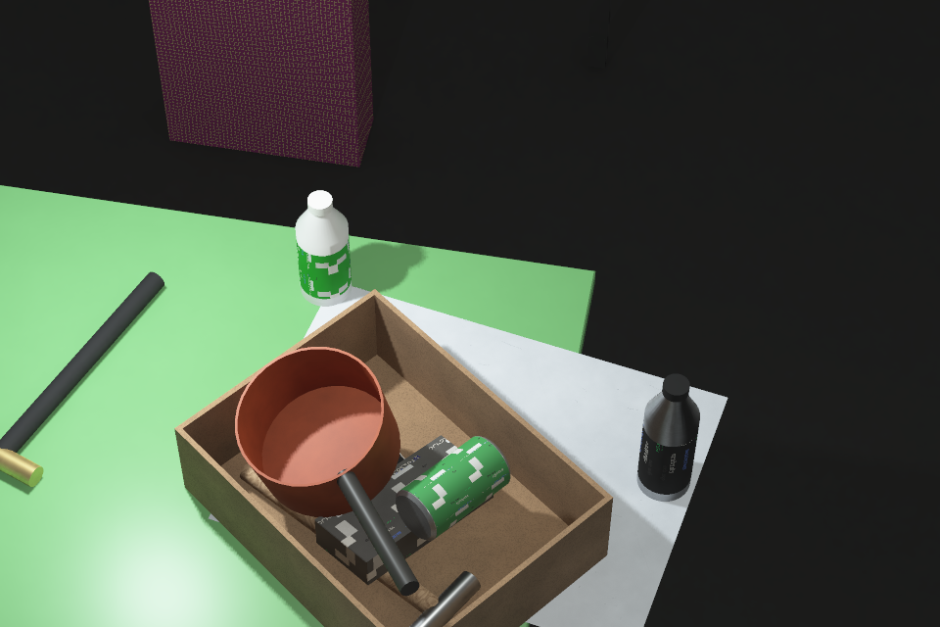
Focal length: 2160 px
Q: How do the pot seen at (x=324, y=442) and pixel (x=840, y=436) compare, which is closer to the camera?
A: That would be the pot seen at (x=324, y=442).
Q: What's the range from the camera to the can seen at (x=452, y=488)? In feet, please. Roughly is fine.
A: About 8 ft.
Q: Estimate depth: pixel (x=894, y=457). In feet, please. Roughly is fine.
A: 12 ft or so.
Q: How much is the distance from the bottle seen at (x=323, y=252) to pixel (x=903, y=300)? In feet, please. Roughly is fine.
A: They're about 5 ft apart.
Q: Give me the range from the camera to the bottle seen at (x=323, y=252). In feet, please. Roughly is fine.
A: I'd estimate 9 ft.
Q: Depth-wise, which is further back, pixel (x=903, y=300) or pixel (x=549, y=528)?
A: That's pixel (x=903, y=300).
